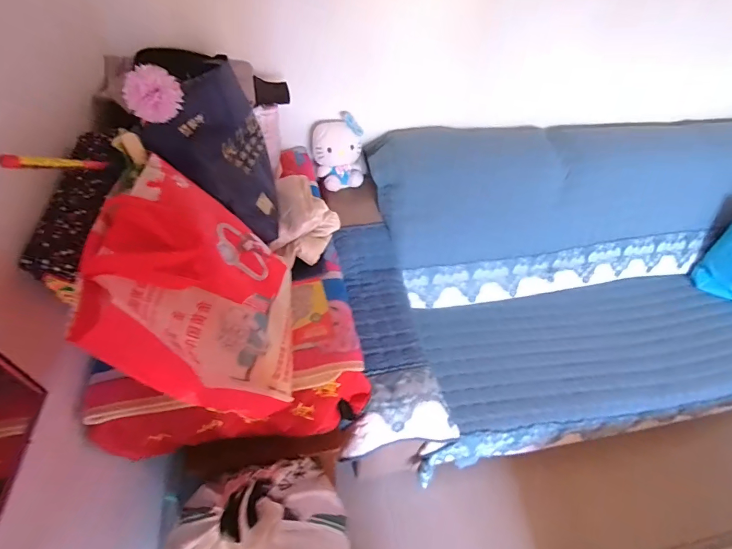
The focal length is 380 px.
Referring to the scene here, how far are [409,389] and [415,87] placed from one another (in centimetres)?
115.5

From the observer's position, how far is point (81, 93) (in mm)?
870

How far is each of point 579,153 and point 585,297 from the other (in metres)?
0.48

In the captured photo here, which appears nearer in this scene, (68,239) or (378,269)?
(68,239)

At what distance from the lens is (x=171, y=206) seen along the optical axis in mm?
603

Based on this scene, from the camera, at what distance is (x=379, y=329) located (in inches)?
39.72

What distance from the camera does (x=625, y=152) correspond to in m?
1.15

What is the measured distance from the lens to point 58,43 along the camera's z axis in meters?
0.77

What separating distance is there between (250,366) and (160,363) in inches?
6.62

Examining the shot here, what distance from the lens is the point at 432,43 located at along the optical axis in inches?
53.94

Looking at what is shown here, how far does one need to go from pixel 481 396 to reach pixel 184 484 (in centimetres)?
81.1

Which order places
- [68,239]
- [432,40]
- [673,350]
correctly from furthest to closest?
1. [432,40]
2. [673,350]
3. [68,239]

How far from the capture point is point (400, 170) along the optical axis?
1140 millimetres

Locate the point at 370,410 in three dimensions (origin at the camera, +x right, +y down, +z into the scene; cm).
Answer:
(1.0, 31.0, 86.6)

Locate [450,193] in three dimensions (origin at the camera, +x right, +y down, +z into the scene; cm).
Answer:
(26.0, -25.0, 116.9)

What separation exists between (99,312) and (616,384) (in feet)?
4.03

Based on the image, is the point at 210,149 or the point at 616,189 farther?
the point at 616,189

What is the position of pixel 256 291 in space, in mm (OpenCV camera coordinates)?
(-192, 31, 667)

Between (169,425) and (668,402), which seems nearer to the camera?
(169,425)

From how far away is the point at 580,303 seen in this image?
127.6 centimetres

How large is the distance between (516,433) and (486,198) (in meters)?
0.69

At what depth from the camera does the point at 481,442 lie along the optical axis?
101.9 cm

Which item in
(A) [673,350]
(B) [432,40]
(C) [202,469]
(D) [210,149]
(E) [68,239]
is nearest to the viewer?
(E) [68,239]
